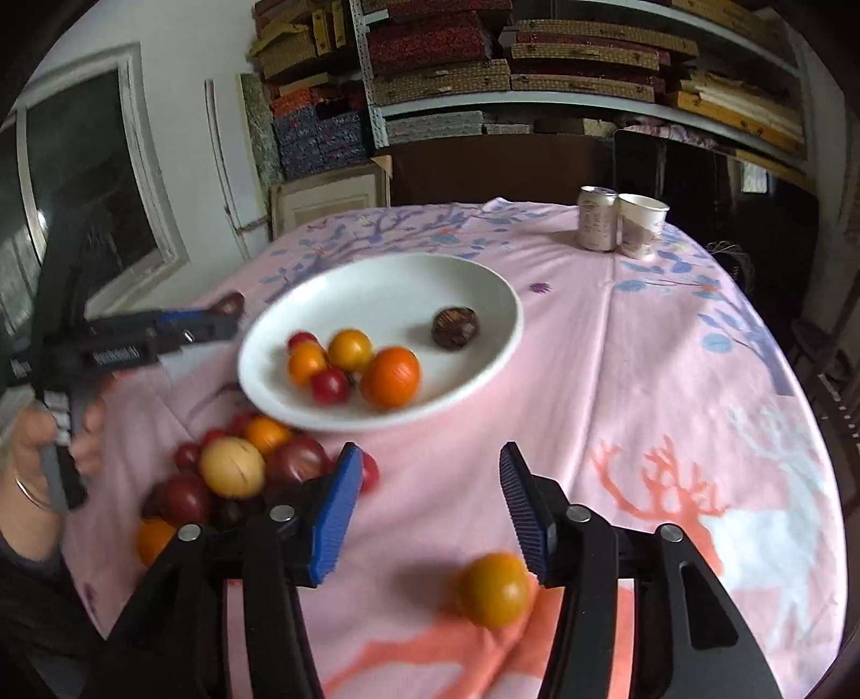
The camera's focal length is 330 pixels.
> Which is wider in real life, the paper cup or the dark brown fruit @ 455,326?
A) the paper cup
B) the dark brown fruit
A
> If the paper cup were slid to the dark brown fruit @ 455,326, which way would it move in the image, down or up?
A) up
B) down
B
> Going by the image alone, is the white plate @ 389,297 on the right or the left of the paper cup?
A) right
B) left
B
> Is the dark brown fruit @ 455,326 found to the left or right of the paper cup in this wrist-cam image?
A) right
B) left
B
